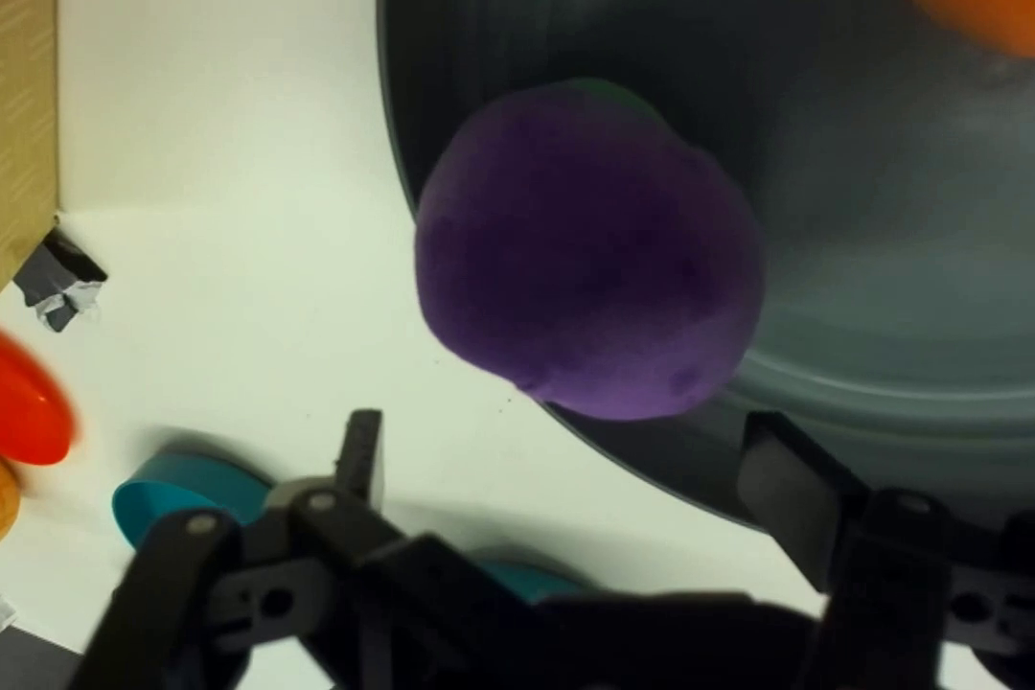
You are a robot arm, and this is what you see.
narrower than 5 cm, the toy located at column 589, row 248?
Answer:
Nope.
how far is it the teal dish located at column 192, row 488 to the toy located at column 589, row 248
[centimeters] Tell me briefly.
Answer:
26 cm
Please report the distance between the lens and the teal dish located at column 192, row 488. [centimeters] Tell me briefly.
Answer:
Depth: 33 cm.
